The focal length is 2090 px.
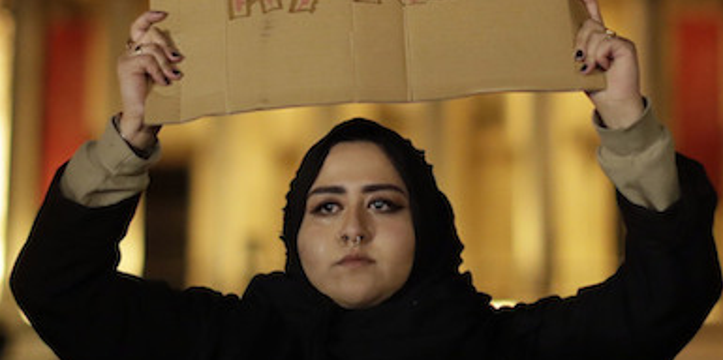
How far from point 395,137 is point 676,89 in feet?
104

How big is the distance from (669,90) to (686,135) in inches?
34.8

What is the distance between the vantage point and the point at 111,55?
34262mm

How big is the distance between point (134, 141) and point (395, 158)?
17.1 inches

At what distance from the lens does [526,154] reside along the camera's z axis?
1314 inches

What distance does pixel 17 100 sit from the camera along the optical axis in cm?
3446

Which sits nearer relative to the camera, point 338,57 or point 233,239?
point 338,57

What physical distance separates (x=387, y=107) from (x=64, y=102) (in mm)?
5597

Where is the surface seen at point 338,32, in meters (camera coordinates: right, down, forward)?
(-0.04, -0.26, 3.66)

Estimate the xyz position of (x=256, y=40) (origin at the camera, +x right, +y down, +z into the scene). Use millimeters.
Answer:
(-184, -245, 3662)

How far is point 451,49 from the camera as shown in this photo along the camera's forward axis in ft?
12.2

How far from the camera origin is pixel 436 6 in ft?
12.3

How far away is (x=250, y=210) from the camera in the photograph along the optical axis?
119 ft

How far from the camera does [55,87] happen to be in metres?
35.6

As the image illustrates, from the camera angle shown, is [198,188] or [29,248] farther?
[198,188]

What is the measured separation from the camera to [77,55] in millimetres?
35886

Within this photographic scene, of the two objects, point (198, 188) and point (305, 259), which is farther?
point (198, 188)

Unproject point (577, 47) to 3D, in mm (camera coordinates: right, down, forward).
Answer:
(369, -226, 3574)

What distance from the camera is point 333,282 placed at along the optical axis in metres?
3.44

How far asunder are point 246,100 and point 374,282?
41 cm

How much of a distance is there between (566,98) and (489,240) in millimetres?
2896
